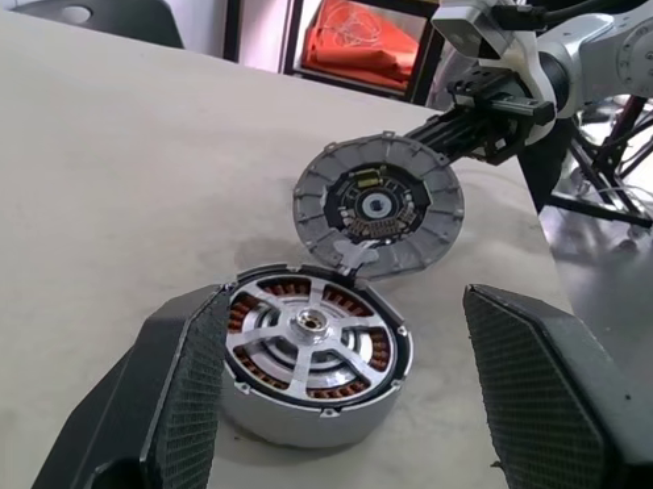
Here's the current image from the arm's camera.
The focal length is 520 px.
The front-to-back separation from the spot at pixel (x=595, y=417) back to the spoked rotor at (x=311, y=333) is 6 inches.
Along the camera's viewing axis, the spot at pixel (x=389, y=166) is 10 inches out.
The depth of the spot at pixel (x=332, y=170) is 10 inches.
